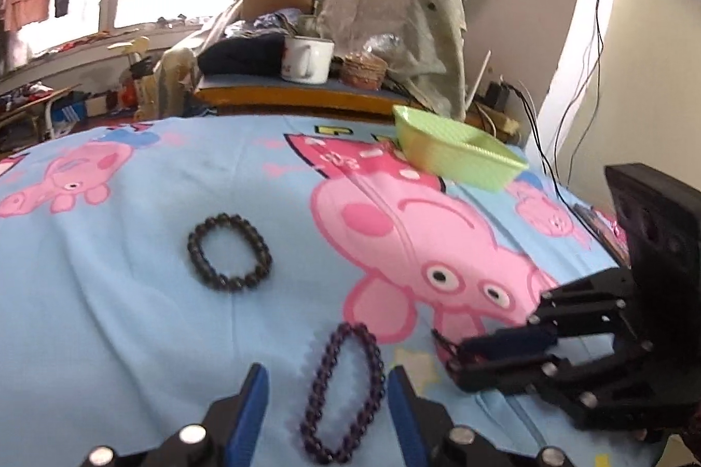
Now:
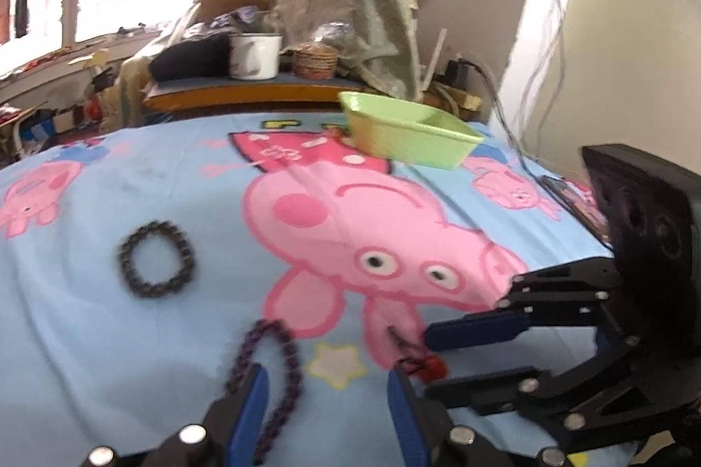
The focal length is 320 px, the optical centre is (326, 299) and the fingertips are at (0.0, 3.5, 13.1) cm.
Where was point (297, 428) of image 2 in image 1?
[379, 428]
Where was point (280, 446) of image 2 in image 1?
[365, 445]
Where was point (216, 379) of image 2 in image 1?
[301, 378]
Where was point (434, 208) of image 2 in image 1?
[485, 229]
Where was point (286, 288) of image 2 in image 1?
[363, 294]
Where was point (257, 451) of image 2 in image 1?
[343, 450]
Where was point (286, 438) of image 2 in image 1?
[369, 438]
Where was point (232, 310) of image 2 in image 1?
[312, 310]
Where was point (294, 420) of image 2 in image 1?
[377, 420]
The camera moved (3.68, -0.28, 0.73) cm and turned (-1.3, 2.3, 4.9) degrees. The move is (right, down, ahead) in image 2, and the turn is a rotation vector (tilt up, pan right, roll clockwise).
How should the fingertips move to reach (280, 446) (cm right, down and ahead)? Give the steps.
In image 1: (365, 445)
Lens distortion: too large to triangulate
Depth by eye ≈ 12.5 cm
Right of the camera ≈ -2.0 cm
Down from the camera ≈ 6.3 cm
Offset = (right, down, depth) − fingertips = (-2.0, 6.3, 12.5) − (0.0, 3.5, 13.1) = (-2.0, 2.8, -0.6) cm
Would closing now pinch that exact spot? no
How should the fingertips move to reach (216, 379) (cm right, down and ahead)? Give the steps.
In image 1: (301, 378)
Lens distortion: too large to triangulate
Depth by eye ≈ 14.0 cm
Right of the camera ≈ -5.2 cm
Down from the camera ≈ 3.7 cm
Offset = (right, down, depth) − fingertips = (-5.2, 3.7, 14.0) − (0.0, 3.5, 13.1) = (-5.2, 0.2, 0.9) cm
Would closing now pinch that exact spot? no
